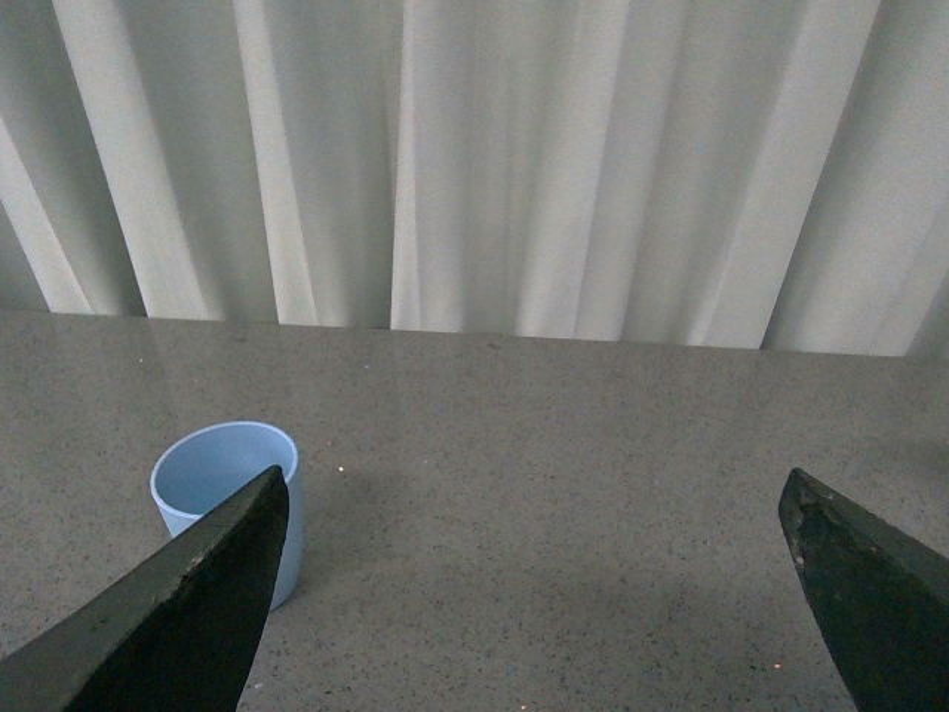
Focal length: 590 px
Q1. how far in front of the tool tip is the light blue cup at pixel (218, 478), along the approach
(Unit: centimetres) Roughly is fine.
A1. Roughly 21 cm.

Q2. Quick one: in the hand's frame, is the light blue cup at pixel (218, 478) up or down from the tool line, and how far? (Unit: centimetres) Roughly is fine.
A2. Down 18 cm.

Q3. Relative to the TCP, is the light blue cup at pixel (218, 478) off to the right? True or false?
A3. False.

